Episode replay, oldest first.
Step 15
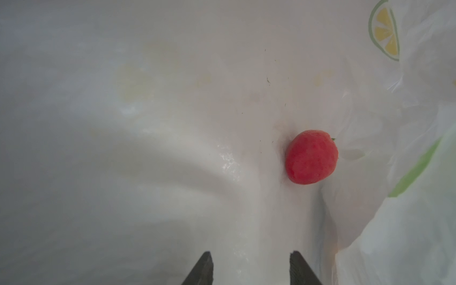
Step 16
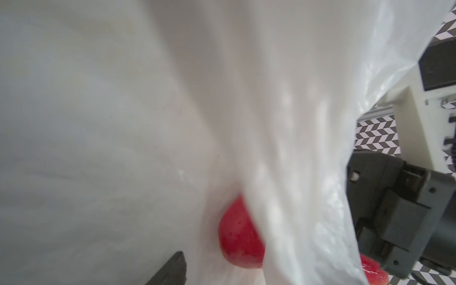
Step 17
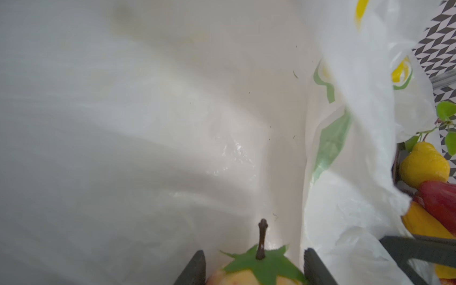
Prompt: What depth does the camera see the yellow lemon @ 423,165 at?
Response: Around 8.6 inches

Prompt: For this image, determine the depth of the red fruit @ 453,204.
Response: Around 7.1 inches

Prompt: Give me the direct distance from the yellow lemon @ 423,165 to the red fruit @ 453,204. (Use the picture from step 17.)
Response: Around 2.1 inches

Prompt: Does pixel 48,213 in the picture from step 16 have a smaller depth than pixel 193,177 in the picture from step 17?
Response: Yes

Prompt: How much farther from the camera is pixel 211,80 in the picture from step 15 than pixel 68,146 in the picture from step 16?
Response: 2.2 inches

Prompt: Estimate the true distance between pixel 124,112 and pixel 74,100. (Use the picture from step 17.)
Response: Around 0.7 inches

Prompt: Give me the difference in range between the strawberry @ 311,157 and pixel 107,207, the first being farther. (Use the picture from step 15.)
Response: Around 4.1 inches

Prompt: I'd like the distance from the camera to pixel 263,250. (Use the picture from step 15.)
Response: Around 5.8 inches

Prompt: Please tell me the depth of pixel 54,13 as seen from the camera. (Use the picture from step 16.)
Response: Around 3.3 inches

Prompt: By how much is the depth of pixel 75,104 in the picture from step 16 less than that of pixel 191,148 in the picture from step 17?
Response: 1.2 inches

